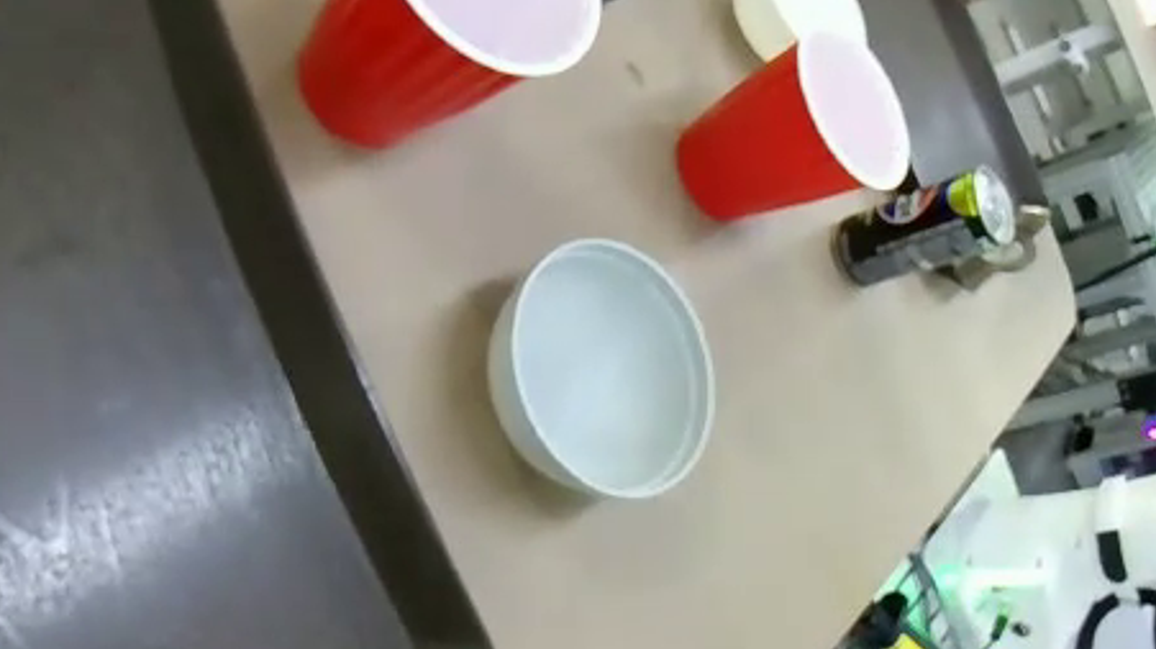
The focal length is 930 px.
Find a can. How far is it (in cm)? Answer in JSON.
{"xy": [924, 229], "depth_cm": 56.9}
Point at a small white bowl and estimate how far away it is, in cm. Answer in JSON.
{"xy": [598, 357], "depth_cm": 44.0}
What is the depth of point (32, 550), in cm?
25.9
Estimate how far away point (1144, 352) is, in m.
2.22
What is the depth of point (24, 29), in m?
0.28
